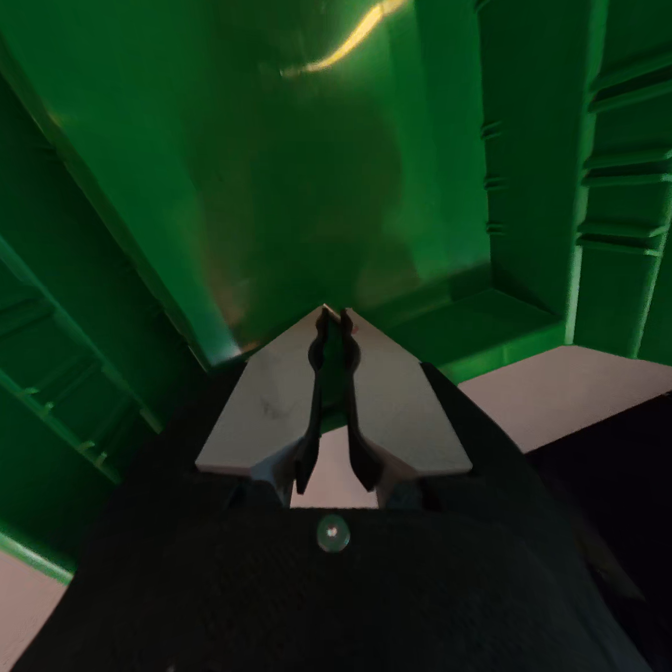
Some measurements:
**Question:** distance camera the green plastic bin at pixel (253,162)
Round it.
**Answer:** Estimated at 13 centimetres.

**Question:** which one is more distant point (130,660) or point (229,207)
**Answer:** Point (229,207), I'd say.

**Question:** Work out which of point (335,268) and point (582,507) is closer to the camera.
**Answer:** That would be point (335,268).

**Question:** Could you estimate how far point (454,206) is from the camera? Round it.
**Answer:** About 15 centimetres from the camera.

**Question:** What's the depth of point (105,80) in this frame? Round it.
**Answer:** Approximately 11 centimetres.

**Question:** Looking at this photo, what's the depth of point (306,275)? Round it.
**Answer:** Point (306,275) sits about 15 centimetres away.

